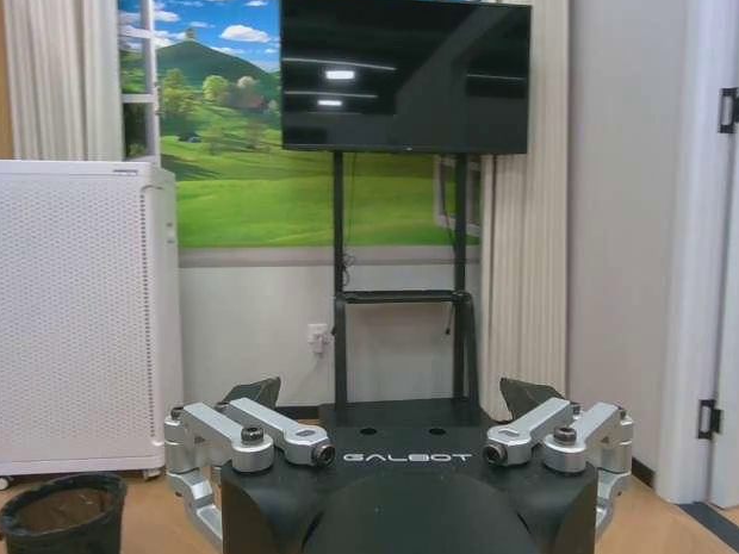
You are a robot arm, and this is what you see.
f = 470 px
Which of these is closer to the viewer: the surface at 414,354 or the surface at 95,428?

surface at 95,428

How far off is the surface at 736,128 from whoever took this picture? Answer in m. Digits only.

1.33

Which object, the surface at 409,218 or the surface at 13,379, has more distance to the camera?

surface at 409,218

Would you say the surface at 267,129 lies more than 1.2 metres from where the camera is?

yes

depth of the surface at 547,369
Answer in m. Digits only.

2.02

